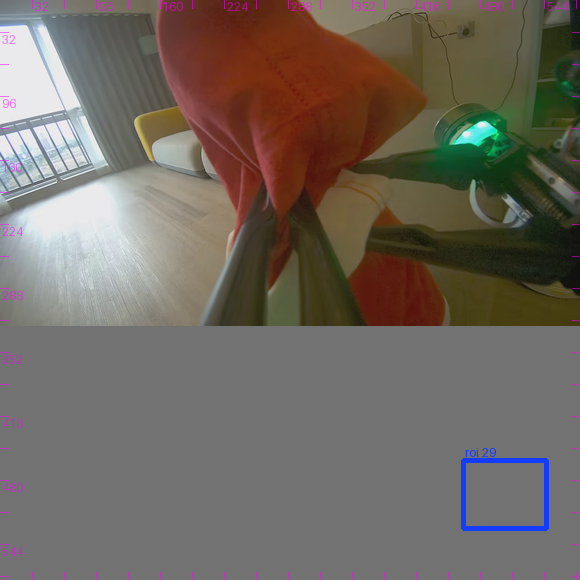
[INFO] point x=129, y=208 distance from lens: 1.72m
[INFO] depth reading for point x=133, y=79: 3.25m
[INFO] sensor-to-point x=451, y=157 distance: 0.13m
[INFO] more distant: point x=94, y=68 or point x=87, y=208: Point x=94, y=68
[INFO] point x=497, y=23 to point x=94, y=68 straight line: 4.15m
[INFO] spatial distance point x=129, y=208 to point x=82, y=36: 2.69m
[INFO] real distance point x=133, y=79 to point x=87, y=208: 2.16m
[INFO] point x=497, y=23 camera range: 1.09m
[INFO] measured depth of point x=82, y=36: 2.77m
